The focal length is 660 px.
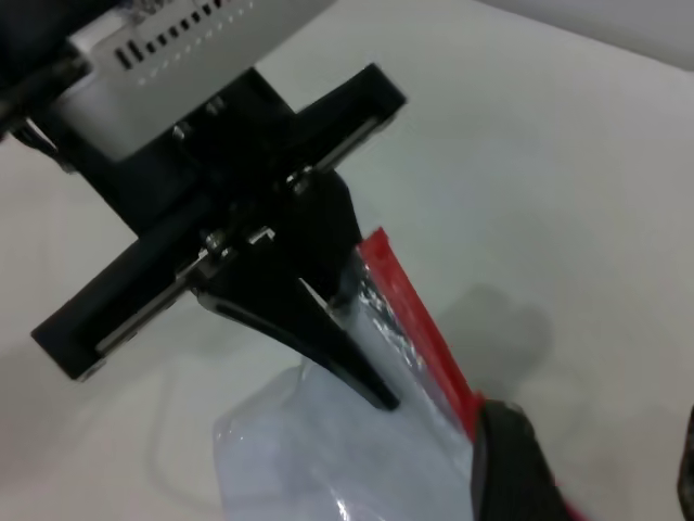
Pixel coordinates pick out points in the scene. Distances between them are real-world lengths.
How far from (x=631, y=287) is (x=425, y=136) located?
0.19 meters

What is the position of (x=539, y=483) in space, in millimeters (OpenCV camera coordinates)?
(28, 31, 95)

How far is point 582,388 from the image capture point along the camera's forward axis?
0.32m

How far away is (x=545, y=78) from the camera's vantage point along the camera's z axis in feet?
1.51

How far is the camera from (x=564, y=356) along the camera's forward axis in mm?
333

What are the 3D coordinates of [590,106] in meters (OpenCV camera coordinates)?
(0.160, -0.102, 0.426)

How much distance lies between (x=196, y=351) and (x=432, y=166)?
0.20 m

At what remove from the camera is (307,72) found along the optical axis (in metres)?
0.56

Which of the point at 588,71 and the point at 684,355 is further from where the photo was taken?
the point at 588,71

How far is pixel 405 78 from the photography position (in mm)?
515

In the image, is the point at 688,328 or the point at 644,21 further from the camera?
the point at 644,21

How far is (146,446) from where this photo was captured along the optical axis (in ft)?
1.33

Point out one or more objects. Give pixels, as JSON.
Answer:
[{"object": "zipper", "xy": [423, 315]}]

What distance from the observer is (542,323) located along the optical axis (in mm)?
350

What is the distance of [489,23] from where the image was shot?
0.52 meters

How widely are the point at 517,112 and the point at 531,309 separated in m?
0.16

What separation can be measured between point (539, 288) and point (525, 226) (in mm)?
46

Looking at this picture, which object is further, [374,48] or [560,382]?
[374,48]
